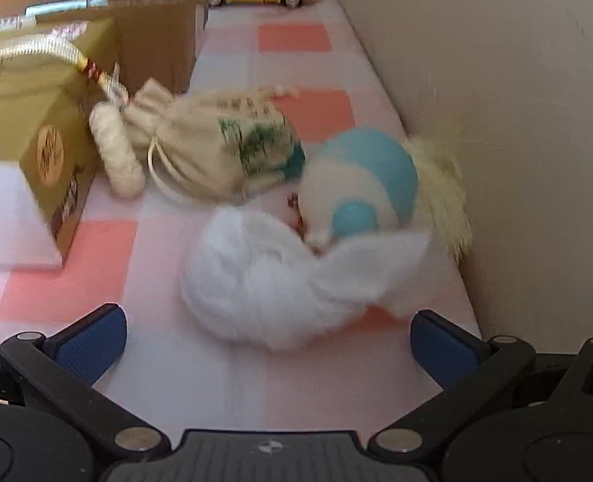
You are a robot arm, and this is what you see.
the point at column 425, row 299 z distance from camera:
17.3 cm
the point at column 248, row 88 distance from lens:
26.9 cm
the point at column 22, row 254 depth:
15.7 cm
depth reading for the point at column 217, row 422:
13.4 cm
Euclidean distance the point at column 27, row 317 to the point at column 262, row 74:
21.2 cm
